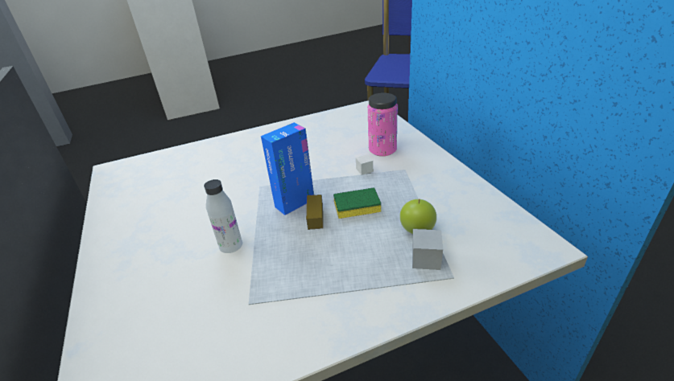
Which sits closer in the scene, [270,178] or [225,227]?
[225,227]

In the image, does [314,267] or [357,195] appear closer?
[314,267]

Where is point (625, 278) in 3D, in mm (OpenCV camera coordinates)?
(557, 170, 784)

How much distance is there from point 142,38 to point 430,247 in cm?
252.6

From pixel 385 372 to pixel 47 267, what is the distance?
36.25 inches

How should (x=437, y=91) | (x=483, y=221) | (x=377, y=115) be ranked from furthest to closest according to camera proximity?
(x=437, y=91) > (x=377, y=115) > (x=483, y=221)

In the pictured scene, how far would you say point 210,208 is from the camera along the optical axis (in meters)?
0.702

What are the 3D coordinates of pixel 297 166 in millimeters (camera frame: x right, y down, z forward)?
(-78, -47, 802)

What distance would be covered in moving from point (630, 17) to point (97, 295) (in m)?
0.990

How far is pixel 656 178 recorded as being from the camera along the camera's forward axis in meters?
0.675

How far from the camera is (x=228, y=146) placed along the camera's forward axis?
1103 millimetres

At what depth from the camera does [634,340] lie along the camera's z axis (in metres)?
1.248

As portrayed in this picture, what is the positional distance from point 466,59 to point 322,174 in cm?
47.7

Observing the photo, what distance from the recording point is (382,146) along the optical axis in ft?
3.226

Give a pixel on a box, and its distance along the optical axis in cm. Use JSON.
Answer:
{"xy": [288, 166], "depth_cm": 78.7}

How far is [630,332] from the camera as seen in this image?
1.271m

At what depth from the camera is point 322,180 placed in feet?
3.061

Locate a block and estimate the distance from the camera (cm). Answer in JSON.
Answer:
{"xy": [364, 164], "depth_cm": 92.6}

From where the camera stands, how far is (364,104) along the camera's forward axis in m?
1.266
